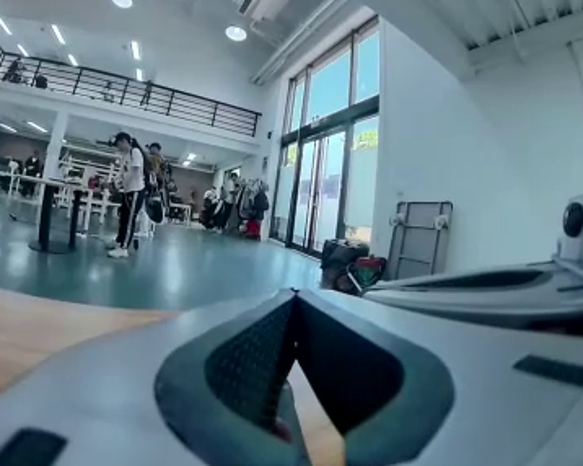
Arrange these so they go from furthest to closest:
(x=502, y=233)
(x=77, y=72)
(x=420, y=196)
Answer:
1. (x=77, y=72)
2. (x=420, y=196)
3. (x=502, y=233)

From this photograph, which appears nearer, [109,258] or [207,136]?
[109,258]

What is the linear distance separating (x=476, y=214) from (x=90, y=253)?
166.68 inches

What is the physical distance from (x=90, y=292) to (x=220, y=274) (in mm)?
1527

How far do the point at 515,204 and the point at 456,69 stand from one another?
4.626ft

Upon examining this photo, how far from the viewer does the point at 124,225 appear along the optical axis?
2.87 m

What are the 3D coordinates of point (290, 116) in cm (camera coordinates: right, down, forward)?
(-2.3, -293.1, 572.4)

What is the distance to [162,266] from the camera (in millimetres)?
2884

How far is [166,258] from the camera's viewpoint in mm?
3251

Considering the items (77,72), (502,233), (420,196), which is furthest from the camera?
(77,72)

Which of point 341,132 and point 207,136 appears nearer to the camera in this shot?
point 341,132

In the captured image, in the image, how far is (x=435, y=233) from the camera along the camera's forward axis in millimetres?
2306

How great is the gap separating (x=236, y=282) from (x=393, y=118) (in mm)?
2831

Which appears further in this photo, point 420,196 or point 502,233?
point 420,196

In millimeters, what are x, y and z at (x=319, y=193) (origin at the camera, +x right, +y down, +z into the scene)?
(547, -749, 4641)

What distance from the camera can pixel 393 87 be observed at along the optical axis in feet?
9.10

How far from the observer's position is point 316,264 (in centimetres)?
417.7

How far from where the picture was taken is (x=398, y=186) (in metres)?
2.80

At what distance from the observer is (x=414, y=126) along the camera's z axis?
255.6 centimetres

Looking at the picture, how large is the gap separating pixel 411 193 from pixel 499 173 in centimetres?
98.2

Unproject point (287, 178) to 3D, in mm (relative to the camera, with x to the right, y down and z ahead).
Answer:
(-98, -1268, 5660)

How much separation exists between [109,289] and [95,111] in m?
5.39

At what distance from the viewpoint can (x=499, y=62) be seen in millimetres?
1550
